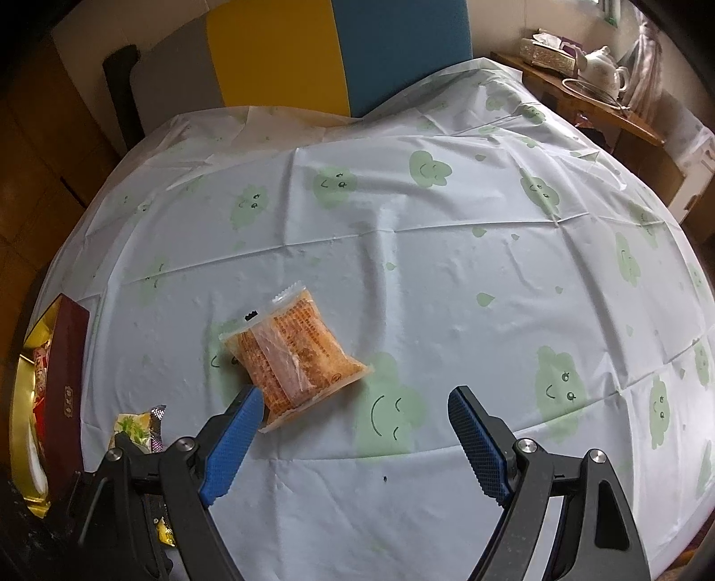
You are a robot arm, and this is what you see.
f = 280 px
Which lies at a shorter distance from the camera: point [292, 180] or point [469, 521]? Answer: The nearer one is point [469, 521].
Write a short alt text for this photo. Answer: A two-fingered gripper with blue pads reaches over a table covered with a white, green-patterned cloth, with a clear packet of orange-brown food on it.
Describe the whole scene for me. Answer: A black gripper with blue pads is held over a table with a white cover printed with smiling green shapes. A clear packet of orange-brown food lies near the middle, with a smaller colourful wrapper and an open dark red box with a gold lining to the left. Behind the table are a grey, yellow and blue panel and a wooden surface holding a white teapot.
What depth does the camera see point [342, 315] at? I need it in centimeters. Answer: The camera is 19.2 cm from point [342, 315].
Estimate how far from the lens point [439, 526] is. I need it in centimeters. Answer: It's about 12.0 cm away.
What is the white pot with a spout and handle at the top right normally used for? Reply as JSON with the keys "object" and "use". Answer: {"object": "teapot", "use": "brewing and pouring tea"}
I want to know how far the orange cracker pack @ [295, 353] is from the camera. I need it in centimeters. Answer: Approximately 16.1 cm.
